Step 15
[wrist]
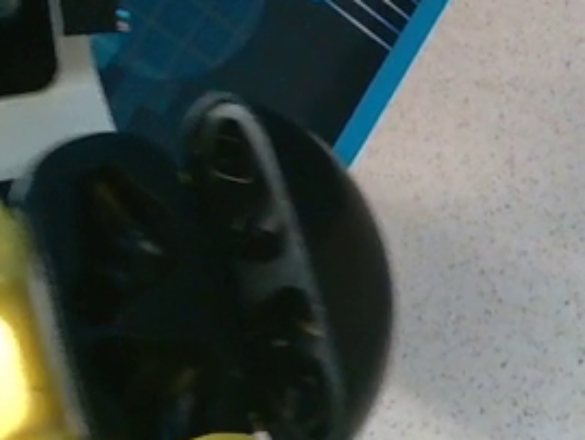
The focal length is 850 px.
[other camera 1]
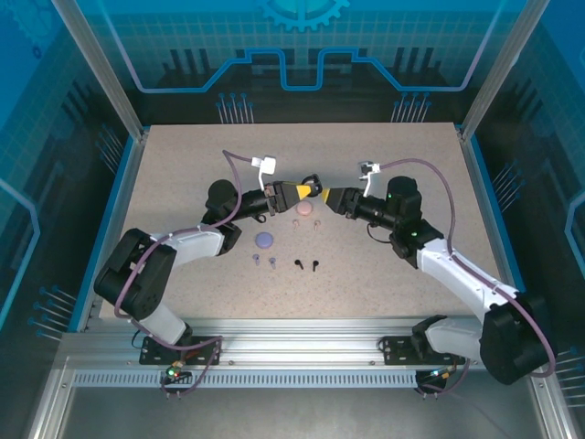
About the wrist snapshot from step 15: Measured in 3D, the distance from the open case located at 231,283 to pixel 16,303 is 0.028m.
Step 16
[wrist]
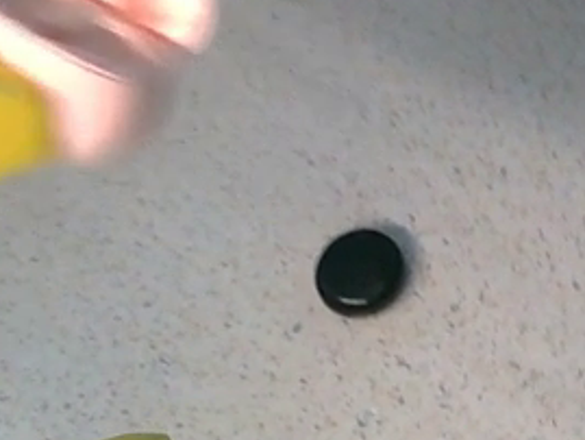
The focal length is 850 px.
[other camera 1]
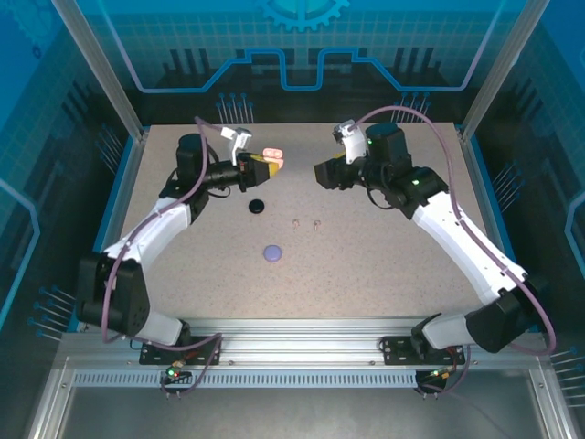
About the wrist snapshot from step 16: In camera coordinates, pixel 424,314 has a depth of 0.442m.
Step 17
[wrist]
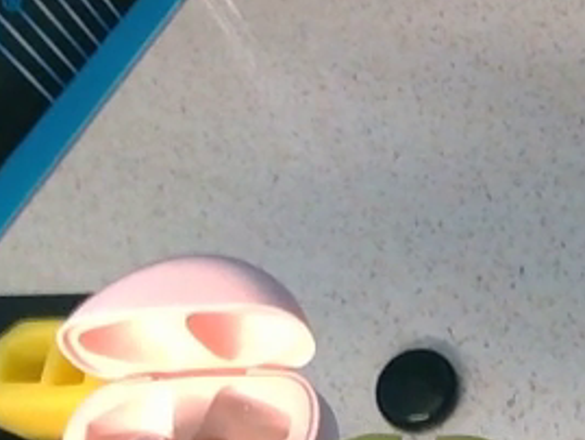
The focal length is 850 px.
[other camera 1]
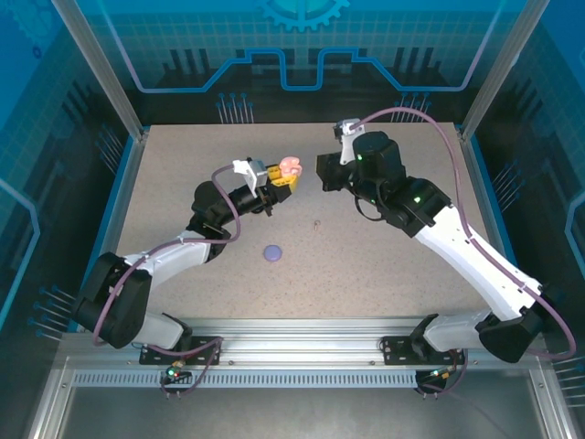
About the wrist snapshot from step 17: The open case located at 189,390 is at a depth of 0.160m.
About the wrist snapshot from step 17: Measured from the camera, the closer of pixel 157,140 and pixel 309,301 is pixel 309,301.
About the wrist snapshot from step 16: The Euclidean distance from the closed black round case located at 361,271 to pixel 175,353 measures 0.115m.
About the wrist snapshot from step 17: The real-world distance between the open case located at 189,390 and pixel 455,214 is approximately 0.420m.
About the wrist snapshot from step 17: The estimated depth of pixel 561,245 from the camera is 0.511m.
